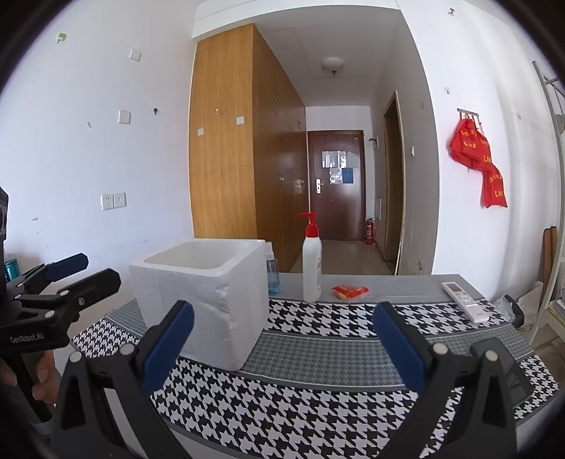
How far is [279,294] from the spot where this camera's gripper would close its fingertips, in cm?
39.9

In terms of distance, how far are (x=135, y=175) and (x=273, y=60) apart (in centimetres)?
181.1

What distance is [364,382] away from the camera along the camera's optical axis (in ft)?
0.78

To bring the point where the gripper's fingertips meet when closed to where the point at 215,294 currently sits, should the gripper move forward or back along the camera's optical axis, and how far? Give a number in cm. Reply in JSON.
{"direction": "forward", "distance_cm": 11.0}

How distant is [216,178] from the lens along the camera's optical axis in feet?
5.14

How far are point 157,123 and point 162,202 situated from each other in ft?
1.91

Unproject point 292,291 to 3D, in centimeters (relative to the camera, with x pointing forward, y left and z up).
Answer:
(53.1, -2.5, -12.8)

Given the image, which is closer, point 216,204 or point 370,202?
point 216,204

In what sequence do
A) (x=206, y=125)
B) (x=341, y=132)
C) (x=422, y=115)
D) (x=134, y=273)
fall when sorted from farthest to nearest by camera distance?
(x=341, y=132) > (x=206, y=125) > (x=422, y=115) > (x=134, y=273)

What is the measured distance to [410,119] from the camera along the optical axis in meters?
1.40

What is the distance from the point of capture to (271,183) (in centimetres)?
186.6

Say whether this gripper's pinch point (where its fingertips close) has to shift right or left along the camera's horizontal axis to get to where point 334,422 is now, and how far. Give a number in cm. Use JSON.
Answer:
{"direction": "right", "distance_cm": 5.9}

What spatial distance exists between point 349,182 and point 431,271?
2736 millimetres

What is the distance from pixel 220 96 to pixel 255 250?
5.319 feet

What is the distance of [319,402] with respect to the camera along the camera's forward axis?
0.703ft

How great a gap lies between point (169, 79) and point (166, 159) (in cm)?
68.2

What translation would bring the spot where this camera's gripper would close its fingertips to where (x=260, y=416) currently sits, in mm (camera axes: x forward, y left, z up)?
(66, 28, -176)

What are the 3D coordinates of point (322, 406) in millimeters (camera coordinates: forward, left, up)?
(208, -50, -206)

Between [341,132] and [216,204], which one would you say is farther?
[341,132]

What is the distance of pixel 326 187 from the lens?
12.383 feet

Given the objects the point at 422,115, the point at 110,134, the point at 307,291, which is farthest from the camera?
the point at 422,115

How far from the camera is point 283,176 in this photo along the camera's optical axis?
2.22 m

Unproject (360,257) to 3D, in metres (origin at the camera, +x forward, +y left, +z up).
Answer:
(2.971, -1.108, -0.248)

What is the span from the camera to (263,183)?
5.496 feet

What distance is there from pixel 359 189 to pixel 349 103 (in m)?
1.61

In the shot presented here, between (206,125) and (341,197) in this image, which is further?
(341,197)

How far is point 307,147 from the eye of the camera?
3679 mm
